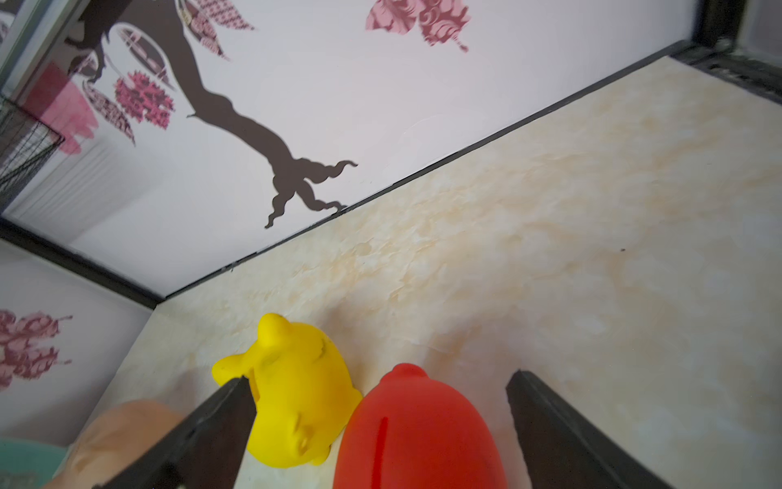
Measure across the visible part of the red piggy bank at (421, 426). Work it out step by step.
Physical size: about 8.4 cm
Edges: (347, 426), (486, 426)
Size in pixels = 486 - 347 = 139 px
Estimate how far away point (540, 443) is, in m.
0.08
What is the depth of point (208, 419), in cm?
7.4
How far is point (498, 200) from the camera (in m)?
0.34
